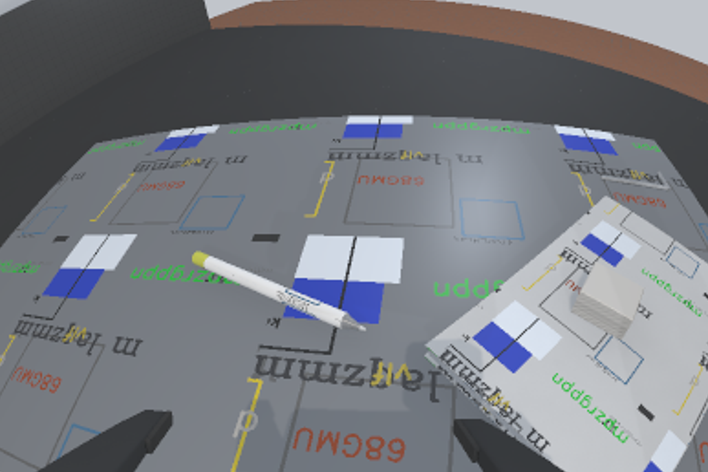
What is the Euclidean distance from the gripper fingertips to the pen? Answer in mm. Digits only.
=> 130
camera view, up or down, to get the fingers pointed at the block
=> up
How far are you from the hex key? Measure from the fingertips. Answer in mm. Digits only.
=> 344
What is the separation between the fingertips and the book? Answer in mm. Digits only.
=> 147
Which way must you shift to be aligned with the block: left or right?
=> right
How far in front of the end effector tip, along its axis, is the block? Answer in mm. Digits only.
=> 62
